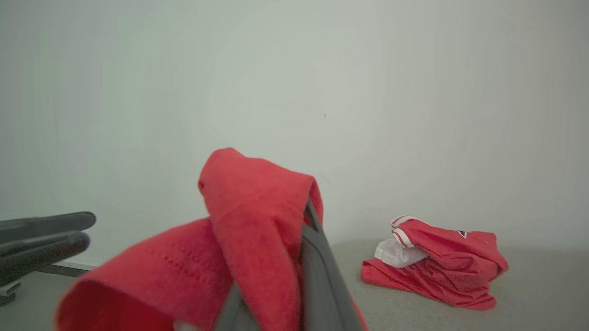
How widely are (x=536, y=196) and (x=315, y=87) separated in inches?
27.79

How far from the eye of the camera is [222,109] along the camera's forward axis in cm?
55.8

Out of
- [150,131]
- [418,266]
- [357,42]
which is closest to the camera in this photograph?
[418,266]

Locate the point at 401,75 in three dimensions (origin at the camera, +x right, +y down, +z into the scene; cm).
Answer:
(25.7, -25.7, 52.0)

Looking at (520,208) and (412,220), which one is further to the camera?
(520,208)

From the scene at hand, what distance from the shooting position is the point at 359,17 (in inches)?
19.01

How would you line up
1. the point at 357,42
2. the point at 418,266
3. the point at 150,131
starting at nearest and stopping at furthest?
the point at 418,266 → the point at 357,42 → the point at 150,131

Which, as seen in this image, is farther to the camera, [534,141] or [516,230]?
[516,230]

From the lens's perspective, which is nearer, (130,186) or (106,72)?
(106,72)

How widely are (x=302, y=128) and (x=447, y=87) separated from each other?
14.28 inches

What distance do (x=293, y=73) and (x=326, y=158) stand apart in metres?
0.22

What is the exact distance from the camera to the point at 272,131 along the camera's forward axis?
22.55 inches

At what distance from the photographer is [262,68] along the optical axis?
0.53 m

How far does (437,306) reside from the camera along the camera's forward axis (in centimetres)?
31.4

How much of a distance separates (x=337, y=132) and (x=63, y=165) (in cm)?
78.0

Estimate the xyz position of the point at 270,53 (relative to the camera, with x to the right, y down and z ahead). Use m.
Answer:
(-0.052, -0.303, 0.514)

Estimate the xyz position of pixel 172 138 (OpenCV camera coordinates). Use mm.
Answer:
(-319, -118, 584)

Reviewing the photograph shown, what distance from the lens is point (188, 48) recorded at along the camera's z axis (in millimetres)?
515

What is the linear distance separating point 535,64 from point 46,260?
2.910ft

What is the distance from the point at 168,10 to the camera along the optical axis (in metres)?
0.49

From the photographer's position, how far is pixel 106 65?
0.53 m

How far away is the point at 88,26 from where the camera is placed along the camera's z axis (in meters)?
0.50

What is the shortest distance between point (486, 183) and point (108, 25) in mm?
1046
